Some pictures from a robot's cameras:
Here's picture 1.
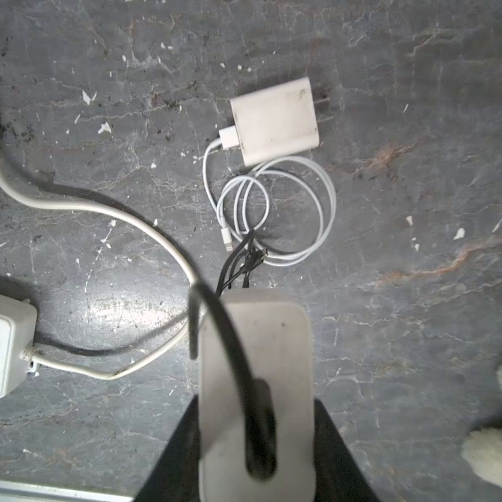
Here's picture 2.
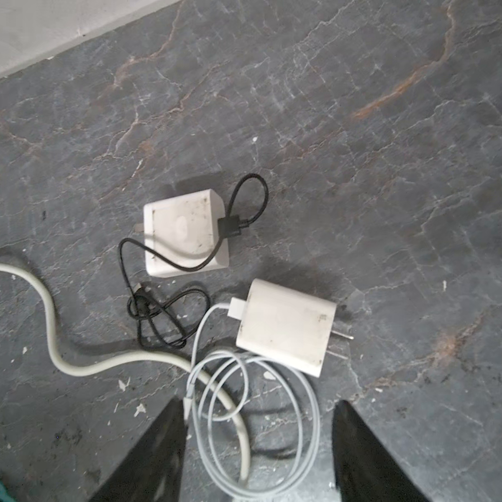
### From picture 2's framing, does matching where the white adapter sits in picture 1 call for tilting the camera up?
no

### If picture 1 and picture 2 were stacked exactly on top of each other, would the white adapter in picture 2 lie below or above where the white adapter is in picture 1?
below

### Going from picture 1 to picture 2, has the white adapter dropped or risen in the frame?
dropped

